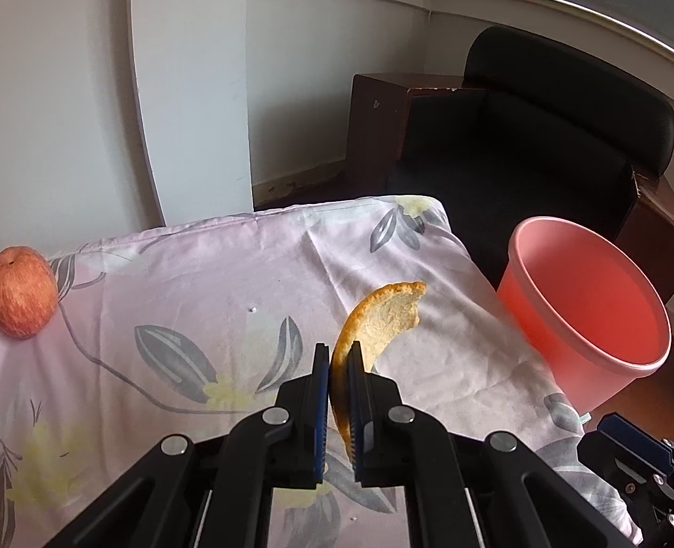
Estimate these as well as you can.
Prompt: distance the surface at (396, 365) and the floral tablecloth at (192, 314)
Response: ~16.4 cm

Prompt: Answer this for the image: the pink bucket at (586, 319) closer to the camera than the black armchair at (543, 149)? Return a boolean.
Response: true

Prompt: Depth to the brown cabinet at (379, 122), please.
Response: ~77.0 cm

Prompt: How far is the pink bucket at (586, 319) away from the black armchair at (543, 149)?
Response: ~73.7 cm

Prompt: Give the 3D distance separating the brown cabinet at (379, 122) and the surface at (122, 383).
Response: ~78.7 cm

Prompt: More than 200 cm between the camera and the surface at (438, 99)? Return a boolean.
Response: false

